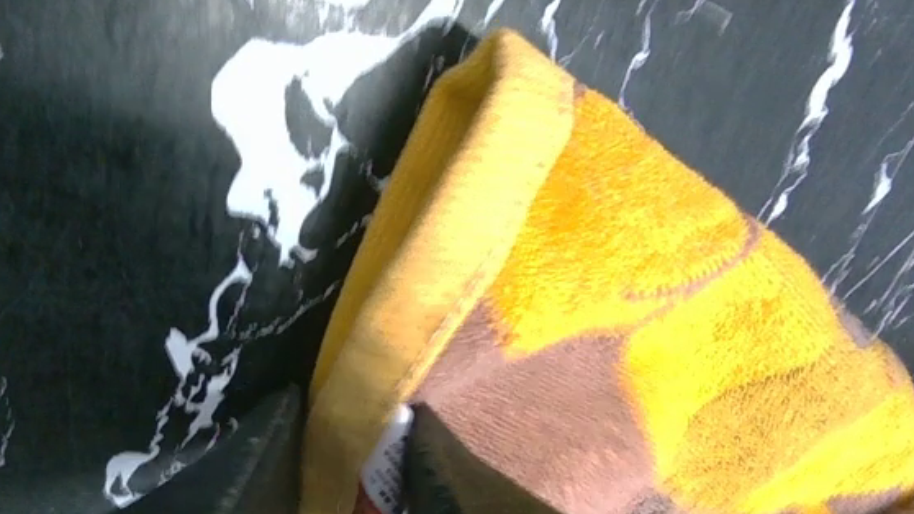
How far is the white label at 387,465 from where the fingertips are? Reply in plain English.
The white label at 387,465 lies roughly 0.8 in from the fingertips.
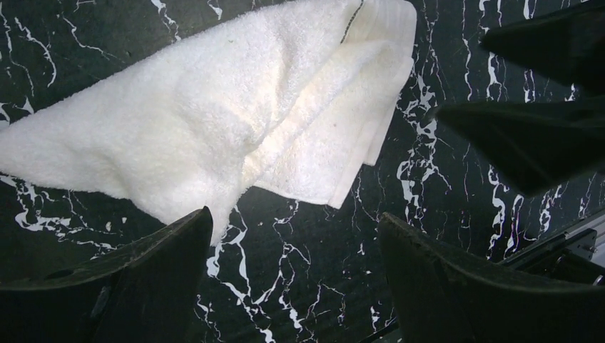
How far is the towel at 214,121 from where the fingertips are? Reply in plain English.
The towel at 214,121 lies roughly 3.6 in from the fingertips.
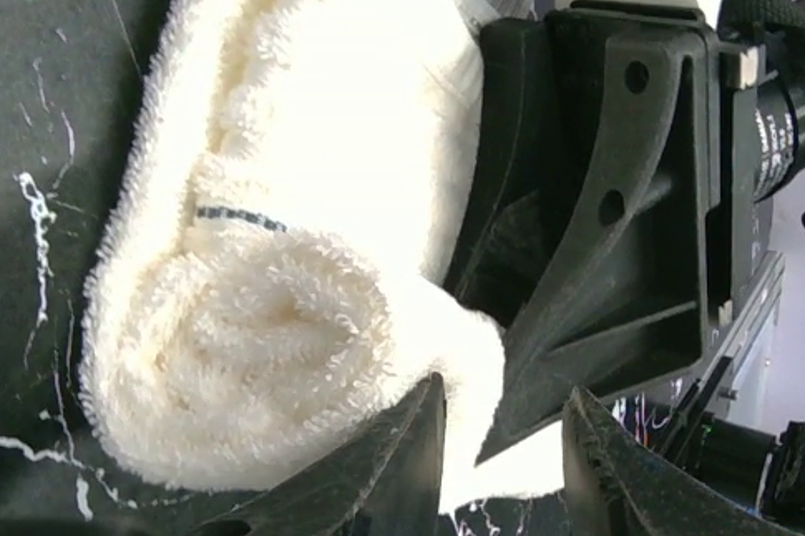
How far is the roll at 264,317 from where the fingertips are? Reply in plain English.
The roll at 264,317 lies roughly 1.9 in from the fingertips.
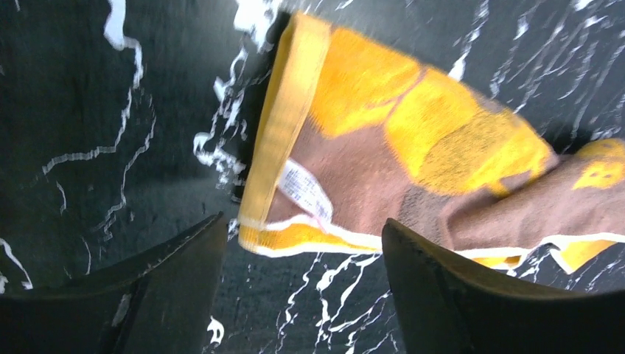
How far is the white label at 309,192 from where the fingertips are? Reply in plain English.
The white label at 309,192 lies roughly 1.1 in from the fingertips.
